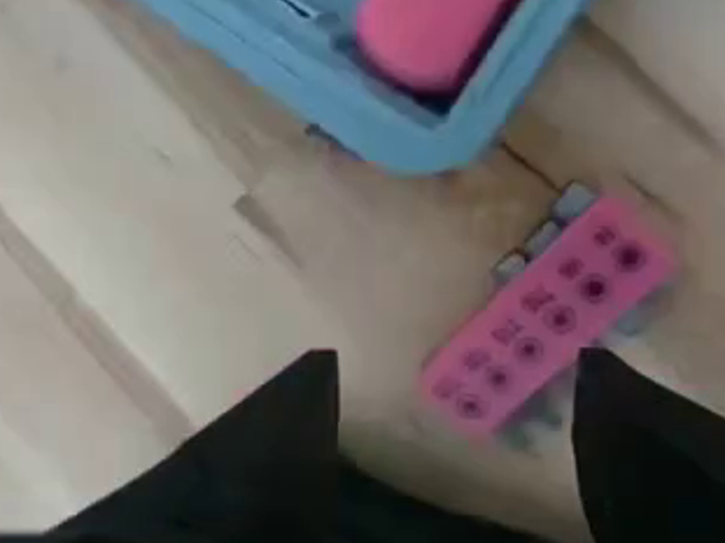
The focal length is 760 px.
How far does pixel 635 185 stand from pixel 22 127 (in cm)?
12.7

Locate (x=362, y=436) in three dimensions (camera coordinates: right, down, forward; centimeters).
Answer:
(0.0, 3.5, 16.0)

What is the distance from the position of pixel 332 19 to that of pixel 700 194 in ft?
0.22

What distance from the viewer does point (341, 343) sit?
6.10 inches

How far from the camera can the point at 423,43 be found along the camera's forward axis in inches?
4.33

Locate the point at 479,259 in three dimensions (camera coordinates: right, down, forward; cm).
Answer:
(2.2, -0.2, 14.1)

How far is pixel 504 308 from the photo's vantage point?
0.442 ft

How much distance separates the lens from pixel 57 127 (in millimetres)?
161

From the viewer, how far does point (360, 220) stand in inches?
5.75

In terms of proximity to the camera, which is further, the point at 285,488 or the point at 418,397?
the point at 418,397

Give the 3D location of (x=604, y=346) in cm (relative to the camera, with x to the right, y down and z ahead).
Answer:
(4.4, 1.3, 13.6)

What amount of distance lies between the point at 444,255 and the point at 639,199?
0.04 m

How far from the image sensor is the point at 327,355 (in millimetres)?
104

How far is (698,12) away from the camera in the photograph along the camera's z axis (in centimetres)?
11.8

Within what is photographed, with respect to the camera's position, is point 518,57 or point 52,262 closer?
point 518,57

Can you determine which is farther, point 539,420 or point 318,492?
point 539,420

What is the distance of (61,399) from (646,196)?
0.456 feet

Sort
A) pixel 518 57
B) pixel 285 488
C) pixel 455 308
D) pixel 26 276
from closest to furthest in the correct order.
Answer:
pixel 285 488 → pixel 518 57 → pixel 455 308 → pixel 26 276

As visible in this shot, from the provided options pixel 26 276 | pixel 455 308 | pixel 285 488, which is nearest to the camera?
pixel 285 488

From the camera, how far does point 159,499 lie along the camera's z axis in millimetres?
64

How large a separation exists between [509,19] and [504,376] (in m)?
0.06

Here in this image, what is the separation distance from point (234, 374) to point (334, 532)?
0.129ft

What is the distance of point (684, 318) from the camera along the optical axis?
0.434 feet
